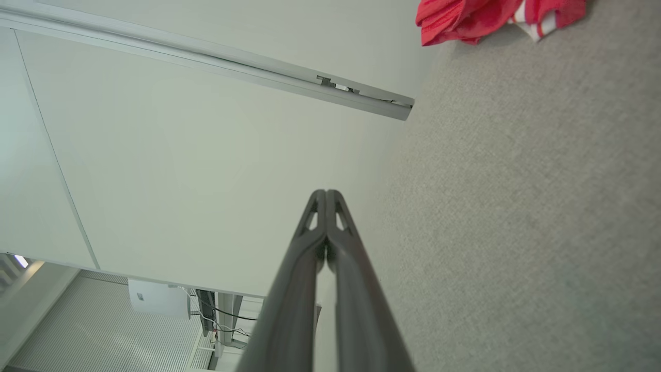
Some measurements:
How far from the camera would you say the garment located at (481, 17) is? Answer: Approximately 19.4 cm.
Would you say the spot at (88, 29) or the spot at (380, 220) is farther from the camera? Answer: The spot at (88, 29).
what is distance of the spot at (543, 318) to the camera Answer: Approximately 13.3 cm.
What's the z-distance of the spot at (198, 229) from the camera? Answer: Approximately 97.8 cm.
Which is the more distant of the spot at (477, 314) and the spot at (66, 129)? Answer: The spot at (66, 129).
